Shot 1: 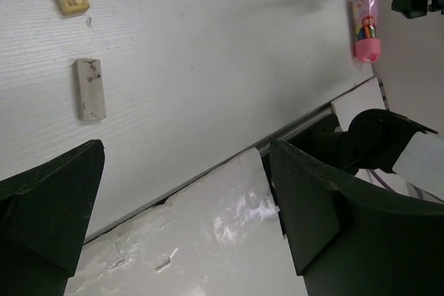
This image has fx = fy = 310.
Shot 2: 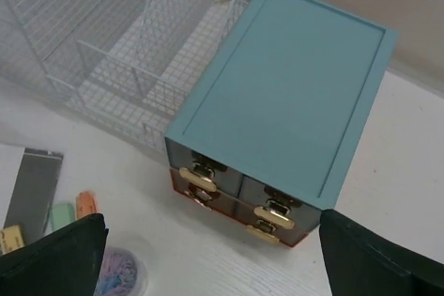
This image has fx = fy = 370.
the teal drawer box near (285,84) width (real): 161 millimeters.
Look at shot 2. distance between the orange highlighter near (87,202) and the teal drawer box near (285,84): 268 millimeters.
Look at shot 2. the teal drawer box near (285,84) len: 263 millimeters.
